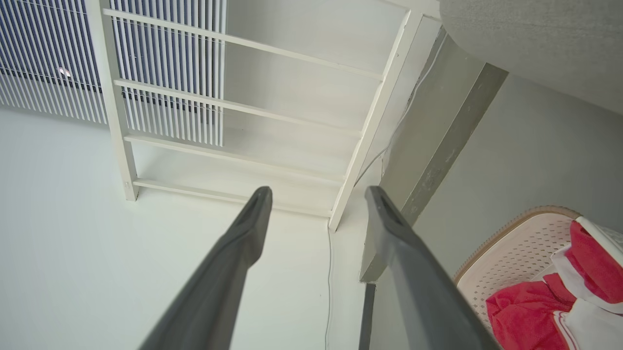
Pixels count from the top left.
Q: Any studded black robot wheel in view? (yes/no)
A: No.
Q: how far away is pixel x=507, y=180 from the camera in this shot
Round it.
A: 53 cm.
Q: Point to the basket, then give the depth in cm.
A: x=520, y=243, 37 cm
